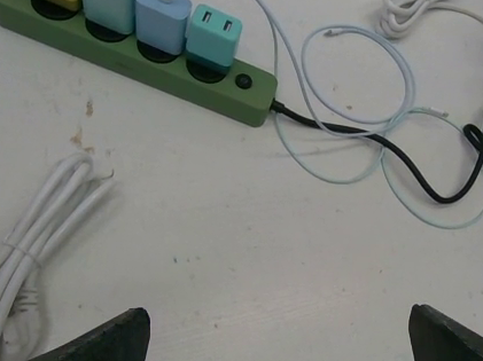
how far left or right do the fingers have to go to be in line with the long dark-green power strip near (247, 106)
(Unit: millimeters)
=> Maybe 42 mm to the left.
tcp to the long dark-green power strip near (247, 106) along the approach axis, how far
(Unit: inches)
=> 11.0 in.
